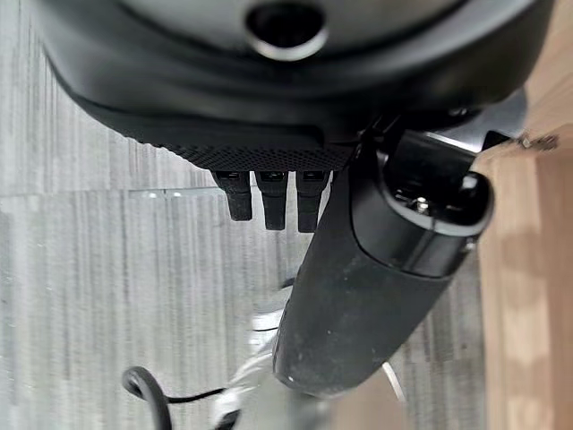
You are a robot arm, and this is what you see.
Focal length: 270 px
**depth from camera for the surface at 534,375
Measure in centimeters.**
61.3

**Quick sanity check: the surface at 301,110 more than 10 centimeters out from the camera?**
No

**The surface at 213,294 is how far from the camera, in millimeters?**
637

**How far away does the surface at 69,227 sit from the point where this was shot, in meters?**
0.618

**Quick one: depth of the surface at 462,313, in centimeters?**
68.9

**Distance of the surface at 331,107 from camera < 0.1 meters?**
Yes

